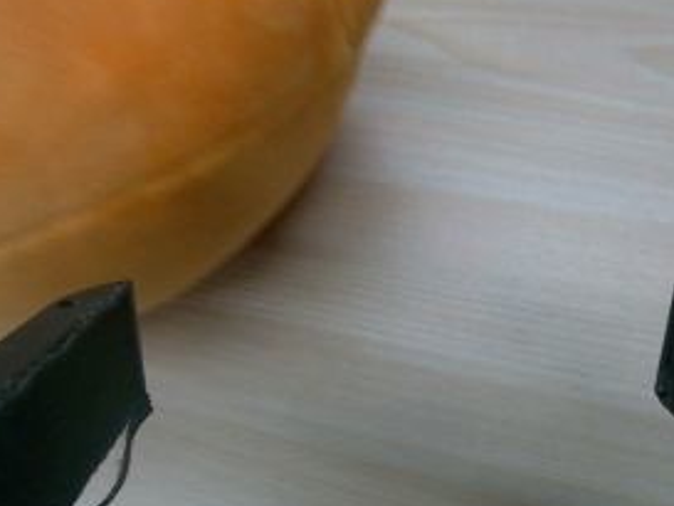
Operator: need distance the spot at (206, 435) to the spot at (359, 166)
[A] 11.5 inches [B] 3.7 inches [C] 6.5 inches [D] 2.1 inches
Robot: [B] 3.7 inches
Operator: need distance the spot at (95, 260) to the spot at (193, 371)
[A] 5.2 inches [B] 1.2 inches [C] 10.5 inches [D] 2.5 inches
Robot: [D] 2.5 inches
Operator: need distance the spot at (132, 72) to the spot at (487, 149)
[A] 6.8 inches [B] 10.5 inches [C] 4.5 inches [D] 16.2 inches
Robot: [C] 4.5 inches
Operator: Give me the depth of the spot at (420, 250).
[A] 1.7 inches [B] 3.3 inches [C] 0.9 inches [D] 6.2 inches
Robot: [D] 6.2 inches
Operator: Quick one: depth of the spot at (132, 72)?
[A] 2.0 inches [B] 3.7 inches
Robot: [B] 3.7 inches
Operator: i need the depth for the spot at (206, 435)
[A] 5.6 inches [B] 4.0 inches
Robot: [A] 5.6 inches
